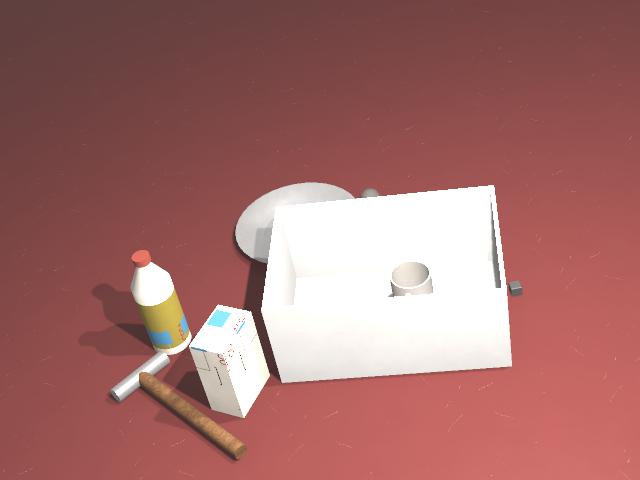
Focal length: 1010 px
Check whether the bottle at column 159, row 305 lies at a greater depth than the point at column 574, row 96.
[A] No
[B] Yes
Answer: A
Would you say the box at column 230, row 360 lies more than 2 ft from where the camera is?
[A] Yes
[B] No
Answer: A
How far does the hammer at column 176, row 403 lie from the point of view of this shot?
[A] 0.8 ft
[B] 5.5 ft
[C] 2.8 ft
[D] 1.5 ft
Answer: B
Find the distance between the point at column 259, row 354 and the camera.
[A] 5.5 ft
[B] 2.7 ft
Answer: A
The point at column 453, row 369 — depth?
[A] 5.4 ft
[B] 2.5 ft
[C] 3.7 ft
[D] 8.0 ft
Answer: A
